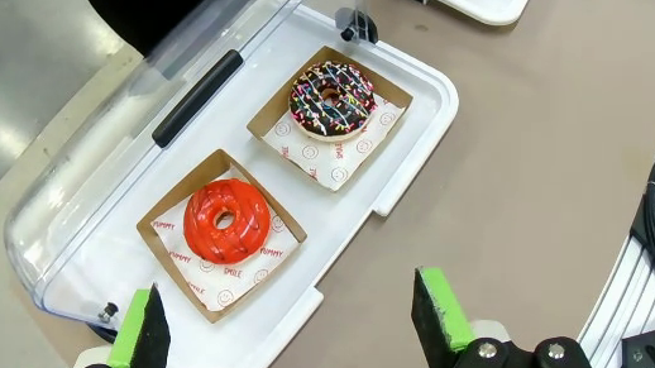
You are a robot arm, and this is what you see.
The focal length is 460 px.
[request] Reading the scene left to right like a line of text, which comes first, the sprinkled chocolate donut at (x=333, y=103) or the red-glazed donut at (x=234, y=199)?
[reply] the red-glazed donut
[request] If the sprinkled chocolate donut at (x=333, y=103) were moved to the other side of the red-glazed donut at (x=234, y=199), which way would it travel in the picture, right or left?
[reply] left
